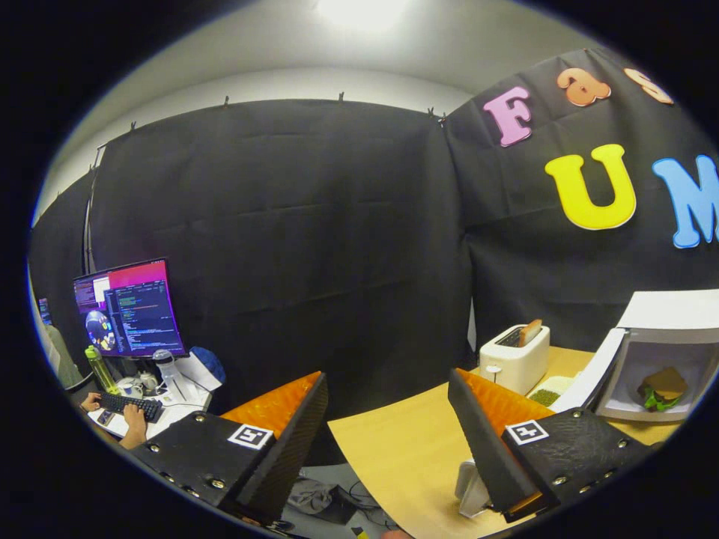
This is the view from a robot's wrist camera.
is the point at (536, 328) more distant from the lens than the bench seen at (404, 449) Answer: yes
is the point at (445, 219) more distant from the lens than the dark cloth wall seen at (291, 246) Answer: yes
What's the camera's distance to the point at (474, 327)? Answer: It's roughly 1.053 m from the lens.
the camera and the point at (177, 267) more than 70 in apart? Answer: no
